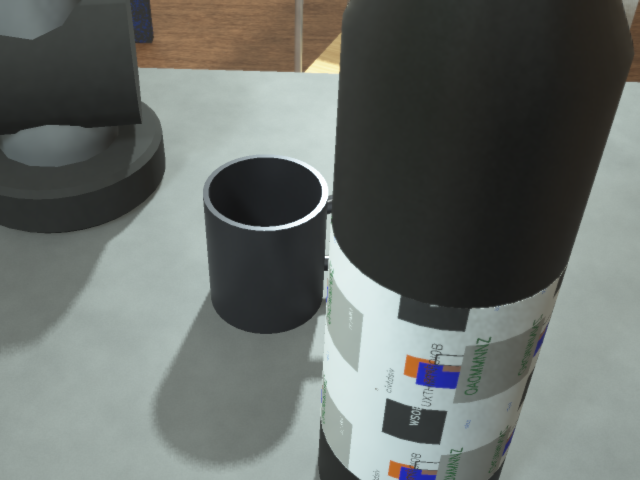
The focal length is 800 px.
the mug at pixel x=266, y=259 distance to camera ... 42 cm
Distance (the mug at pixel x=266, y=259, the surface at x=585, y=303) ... 20 cm
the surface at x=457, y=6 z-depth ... 21 cm
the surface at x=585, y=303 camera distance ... 49 cm
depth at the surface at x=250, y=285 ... 44 cm
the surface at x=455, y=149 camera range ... 22 cm
